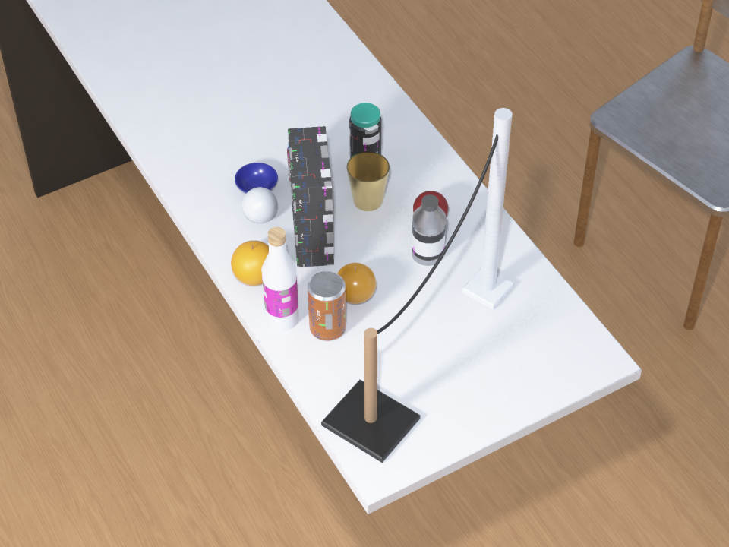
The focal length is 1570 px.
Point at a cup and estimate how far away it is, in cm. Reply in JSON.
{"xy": [367, 179], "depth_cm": 301.2}
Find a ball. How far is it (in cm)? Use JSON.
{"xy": [260, 204], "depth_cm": 293.0}
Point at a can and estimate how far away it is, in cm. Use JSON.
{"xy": [326, 305], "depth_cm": 271.6}
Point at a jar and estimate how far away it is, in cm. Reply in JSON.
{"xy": [365, 129], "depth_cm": 295.4}
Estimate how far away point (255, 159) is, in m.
3.087
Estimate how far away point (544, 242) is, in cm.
419.3
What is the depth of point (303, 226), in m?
2.820
